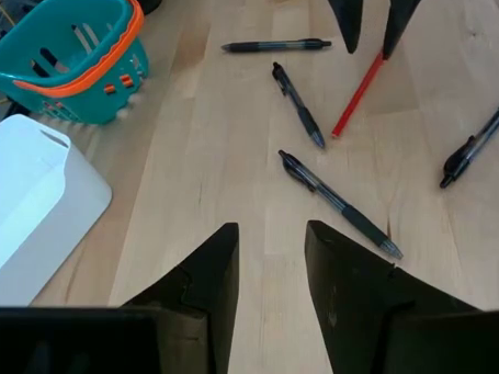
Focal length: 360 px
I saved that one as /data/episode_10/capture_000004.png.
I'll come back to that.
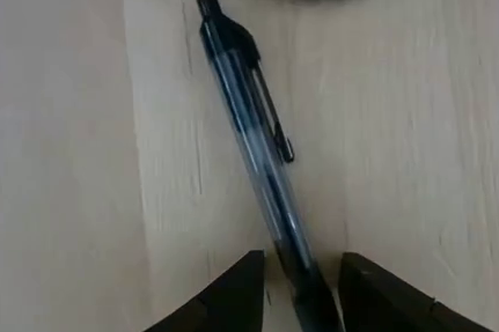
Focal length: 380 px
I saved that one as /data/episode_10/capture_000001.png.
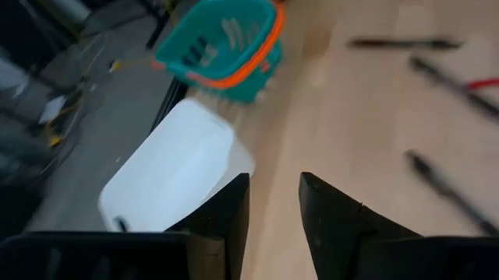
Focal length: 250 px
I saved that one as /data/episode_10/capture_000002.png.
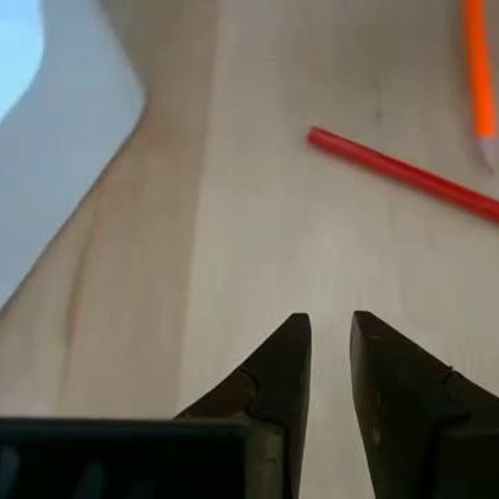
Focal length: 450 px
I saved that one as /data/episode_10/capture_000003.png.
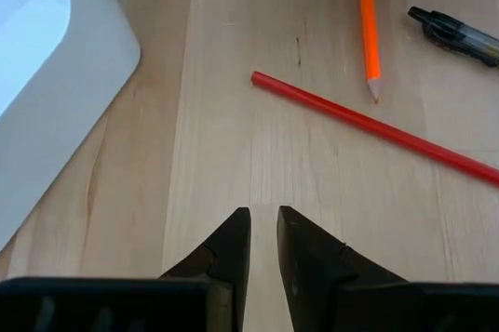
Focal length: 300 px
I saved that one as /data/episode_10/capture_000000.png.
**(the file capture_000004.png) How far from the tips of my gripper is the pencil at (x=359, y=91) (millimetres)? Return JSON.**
{"result_mm": 293}

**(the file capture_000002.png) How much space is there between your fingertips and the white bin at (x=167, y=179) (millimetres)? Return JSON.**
{"result_mm": 348}

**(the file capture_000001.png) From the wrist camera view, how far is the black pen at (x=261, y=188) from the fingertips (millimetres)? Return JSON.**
{"result_mm": 30}

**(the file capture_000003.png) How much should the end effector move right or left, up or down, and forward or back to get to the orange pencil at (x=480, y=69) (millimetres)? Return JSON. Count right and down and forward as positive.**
{"right_mm": 67, "down_mm": -64, "forward_mm": 100}

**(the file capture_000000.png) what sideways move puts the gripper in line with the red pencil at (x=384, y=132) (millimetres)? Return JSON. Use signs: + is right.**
{"right_mm": 68}

